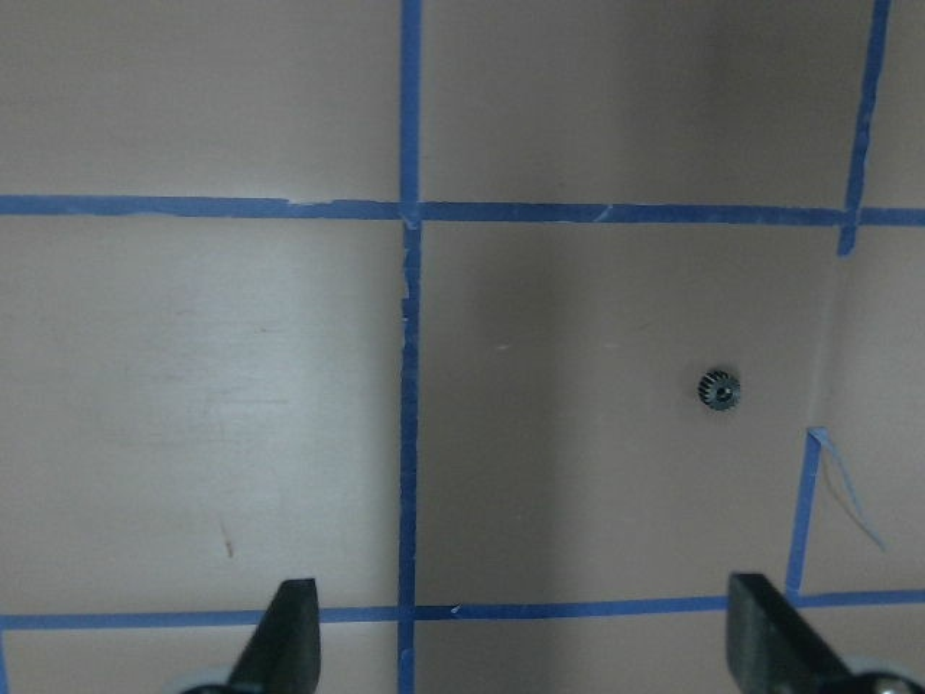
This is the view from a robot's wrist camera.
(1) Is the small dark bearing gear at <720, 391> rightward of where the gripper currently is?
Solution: Yes
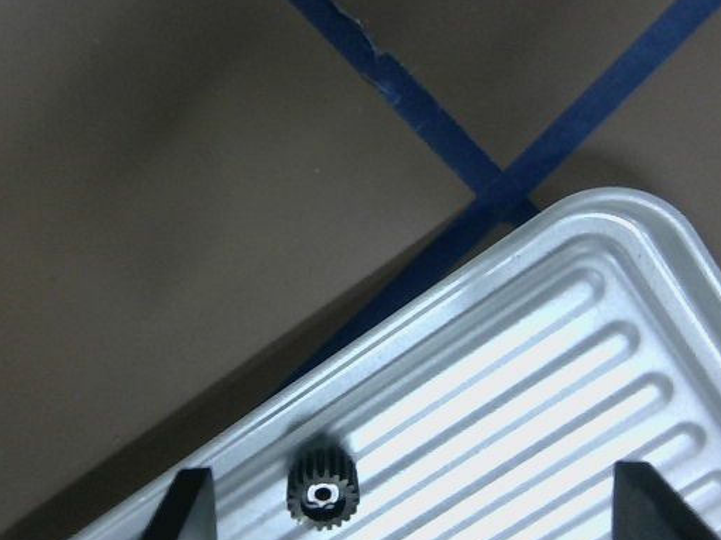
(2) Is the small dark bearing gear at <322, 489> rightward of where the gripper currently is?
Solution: No
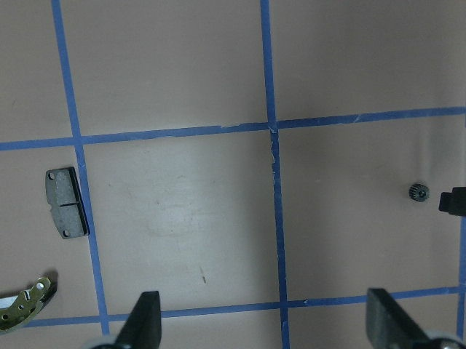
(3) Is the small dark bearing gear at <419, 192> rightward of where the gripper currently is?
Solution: Yes
